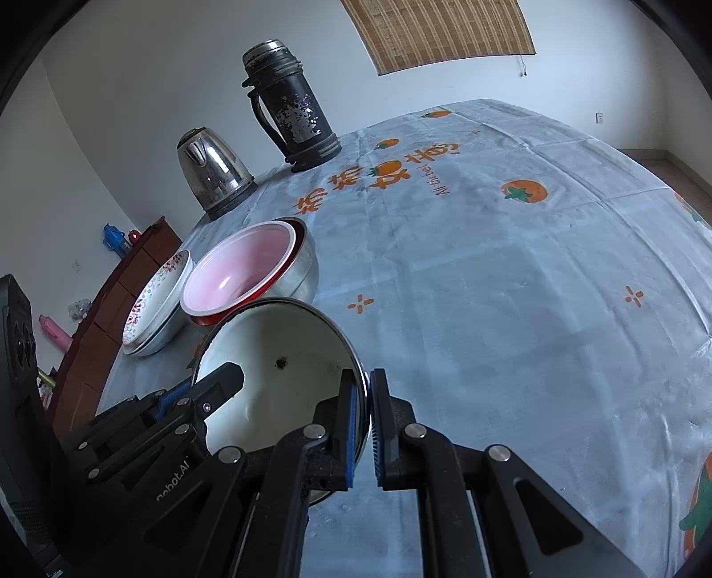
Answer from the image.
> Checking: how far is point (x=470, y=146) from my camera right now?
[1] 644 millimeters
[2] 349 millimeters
[2]
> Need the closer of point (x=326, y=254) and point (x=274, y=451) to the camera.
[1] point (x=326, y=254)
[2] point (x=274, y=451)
[2]
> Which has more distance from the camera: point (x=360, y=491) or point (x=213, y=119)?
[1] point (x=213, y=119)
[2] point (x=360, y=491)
[1]
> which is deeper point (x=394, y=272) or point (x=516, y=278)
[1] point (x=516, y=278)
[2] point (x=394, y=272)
[2]
